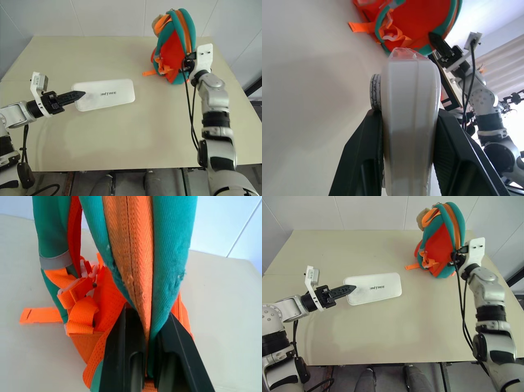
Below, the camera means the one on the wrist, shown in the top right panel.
<question>Depth reading at the box @ (409,102)? Answer in inches. Format: JSON</question>
<answer>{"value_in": 2.6}</answer>
<question>in the picture how much farther away point (393,30) is than point (439,97)
Answer in inches. Format: JSON</question>
<answer>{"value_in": 13.0}</answer>
<question>Quick one: depth of point (462,139)? Answer in inches. Format: JSON</question>
<answer>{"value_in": 2.4}</answer>
<question>Pick the farther one: point (414,98) or point (499,113). Format: JSON</question>
<answer>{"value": "point (499,113)"}</answer>
<question>Which is at less depth: point (424,99) or point (353,24)? Format: JSON</question>
<answer>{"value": "point (424,99)"}</answer>
<question>What's the distance between the box @ (409,102) and point (499,113)? Answer in inches. Format: JSON</question>
<answer>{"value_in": 16.3}</answer>
